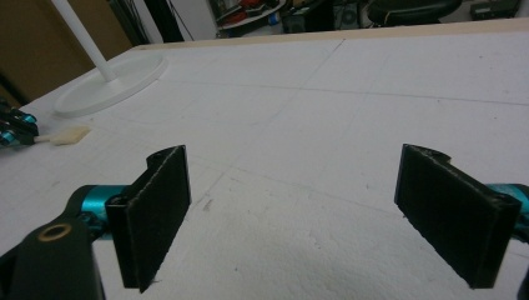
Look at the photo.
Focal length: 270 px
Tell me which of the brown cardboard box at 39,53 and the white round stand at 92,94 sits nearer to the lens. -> the white round stand
